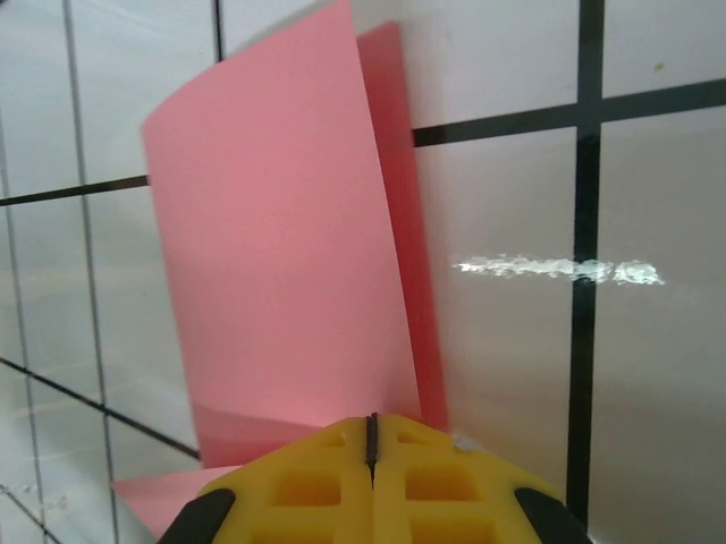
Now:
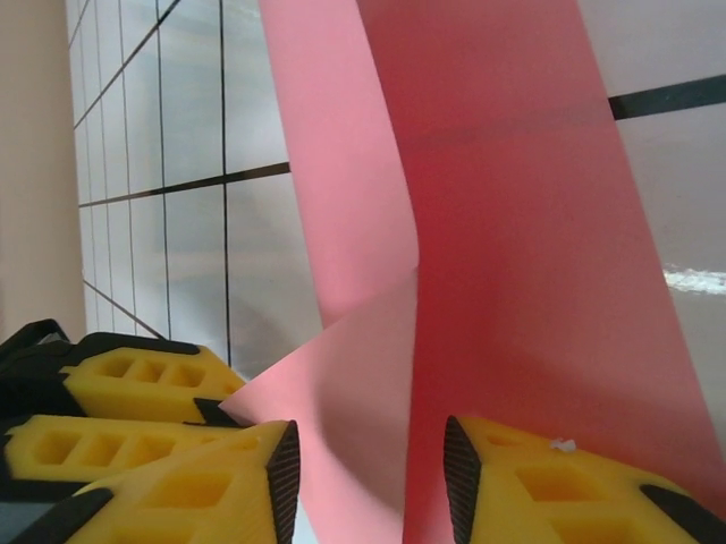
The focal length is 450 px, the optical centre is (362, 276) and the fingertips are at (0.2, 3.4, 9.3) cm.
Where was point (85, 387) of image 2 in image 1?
out of view
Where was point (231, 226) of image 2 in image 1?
[95, 237]
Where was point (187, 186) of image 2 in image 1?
[39, 197]
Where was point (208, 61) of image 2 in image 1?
[54, 57]
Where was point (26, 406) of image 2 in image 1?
out of view
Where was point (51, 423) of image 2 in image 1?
out of view
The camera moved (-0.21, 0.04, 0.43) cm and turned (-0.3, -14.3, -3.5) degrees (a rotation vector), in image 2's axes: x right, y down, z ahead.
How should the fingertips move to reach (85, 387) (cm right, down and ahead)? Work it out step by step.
In image 1: out of view, so can't triangulate
Estimated depth ≈ 12.9 cm
Right of the camera = (x - centre x) · depth / focal length = (85 - 362) · 12.9 / 450 = -7.9 cm
Down from the camera = (y - centre y) · depth / focal length = (387 - 276) · 12.9 / 450 = 3.2 cm
Offset = (right, down, depth) - fingertips = (-7.9, 3.2, 12.9) - (0.2, 3.4, 9.3) = (-8.1, -0.2, 3.6) cm
Would closing now pinch that exact spot? no
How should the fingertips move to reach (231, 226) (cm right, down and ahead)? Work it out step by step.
In image 1: (95, 237)
Lens distortion: small
Corrected for the turn = (95, 237) rotated by (0.3, 14.3, 3.5) degrees = (232, 227)
Parallax in x = 232 - 231 = 1 px, too small to triangulate
Estimated depth ≈ 20.1 cm
Right of the camera = (x - centre x) · depth / focal length = (231 - 362) · 20.1 / 450 = -5.9 cm
Down from the camera = (y - centre y) · depth / focal length = (226 - 276) · 20.1 / 450 = -2.2 cm
Offset = (right, down, depth) - fingertips = (-5.9, -2.2, 20.1) - (0.2, 3.4, 9.3) = (-6.1, -5.6, 10.8) cm
Would closing now pinch that exact spot? no
